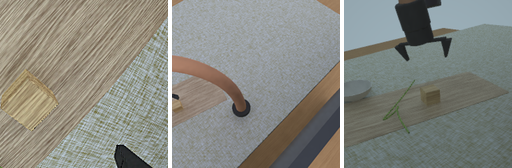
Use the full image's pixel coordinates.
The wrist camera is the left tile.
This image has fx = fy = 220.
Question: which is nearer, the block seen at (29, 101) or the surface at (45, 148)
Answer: The block seen at (29, 101)

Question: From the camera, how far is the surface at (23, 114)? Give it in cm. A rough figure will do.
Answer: About 22 centimeters

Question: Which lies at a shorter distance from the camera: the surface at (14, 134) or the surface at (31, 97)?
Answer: The surface at (31, 97)

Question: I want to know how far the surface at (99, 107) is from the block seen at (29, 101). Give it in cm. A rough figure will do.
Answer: About 11 centimeters

